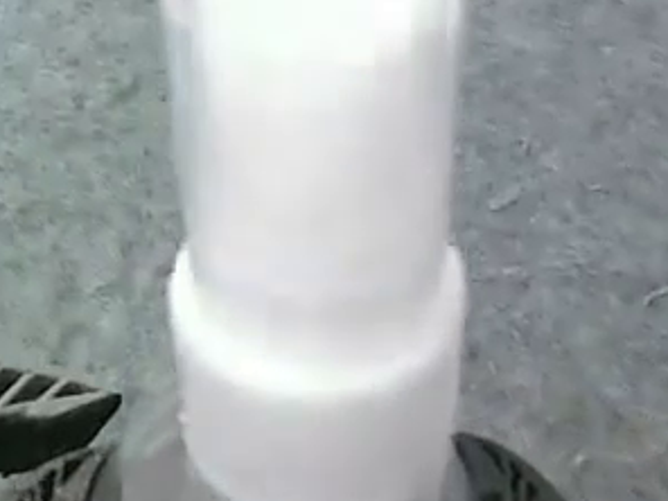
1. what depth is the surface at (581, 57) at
45.2 cm or so.
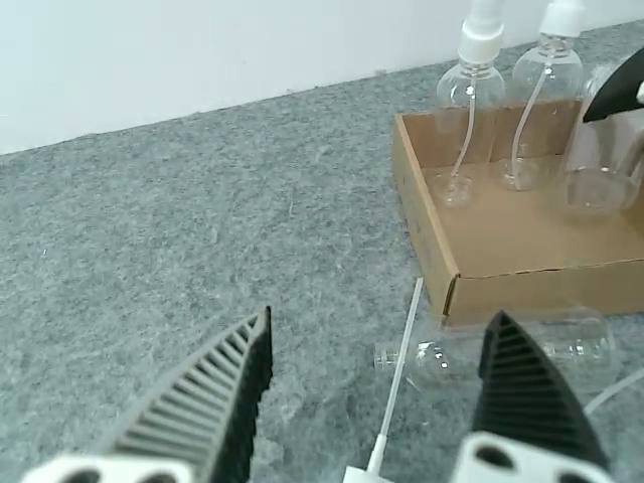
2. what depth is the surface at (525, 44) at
56.2 cm or so.
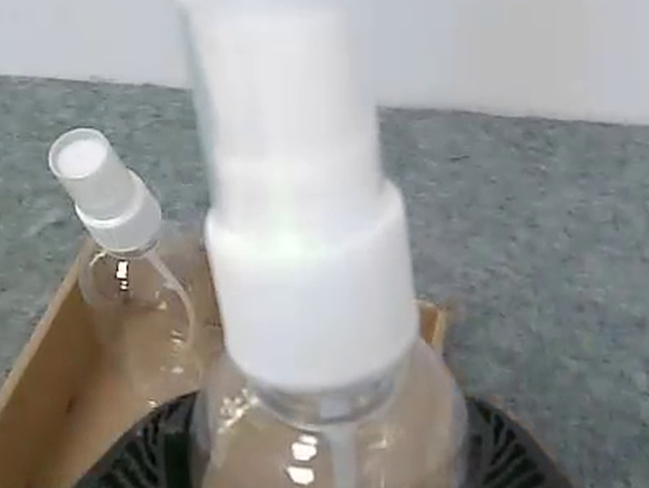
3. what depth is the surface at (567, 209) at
49.1 cm or so.
